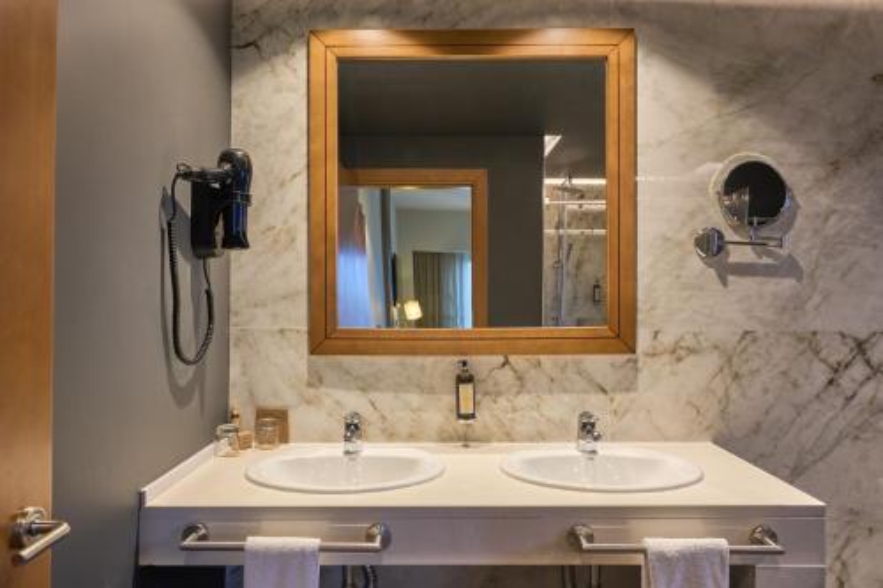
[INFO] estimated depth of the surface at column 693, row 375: 2.22 meters
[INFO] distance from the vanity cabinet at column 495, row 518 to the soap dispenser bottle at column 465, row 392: 0.53 meters
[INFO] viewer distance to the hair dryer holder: 1.95 meters
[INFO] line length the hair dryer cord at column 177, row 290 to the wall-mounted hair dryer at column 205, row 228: 0.22 meters
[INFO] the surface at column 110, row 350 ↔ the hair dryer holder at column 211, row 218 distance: 0.52 meters
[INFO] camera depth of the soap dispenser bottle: 2.17 meters
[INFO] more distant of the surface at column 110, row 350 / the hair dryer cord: The hair dryer cord
